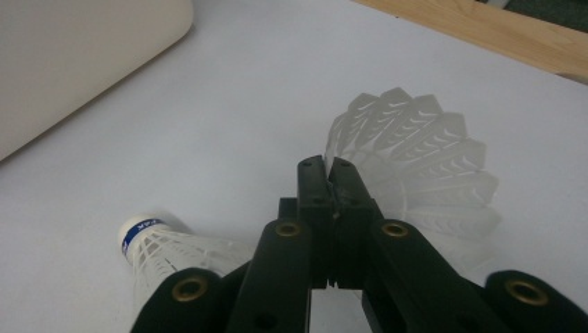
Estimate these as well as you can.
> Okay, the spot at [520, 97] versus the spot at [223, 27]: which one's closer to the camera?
The spot at [520, 97].
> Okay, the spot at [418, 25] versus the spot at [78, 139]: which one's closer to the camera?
The spot at [78, 139].
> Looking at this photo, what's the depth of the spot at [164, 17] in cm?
23.5 centimetres.
